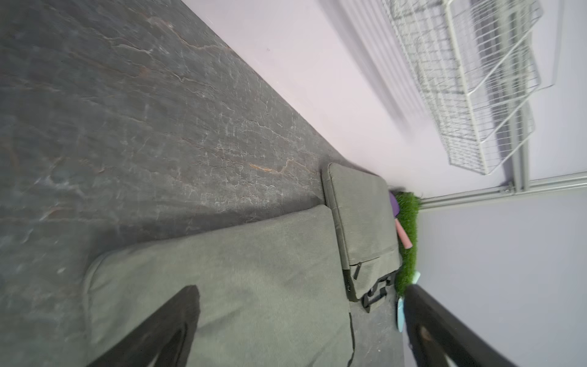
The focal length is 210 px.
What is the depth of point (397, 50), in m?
0.393
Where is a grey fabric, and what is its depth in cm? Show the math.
Pixel: (263, 269)
Edge pixels: (85, 308), (343, 284)
Apparent span = sqrt((343 - 85)^2 + (308 - 284)^2) = 259 px
Real span ≈ 38.3 cm
Depth = focal length * real span / apparent span = 210 * 38.3 / 259 = 31.1 cm
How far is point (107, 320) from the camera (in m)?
0.173
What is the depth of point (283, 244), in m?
0.334
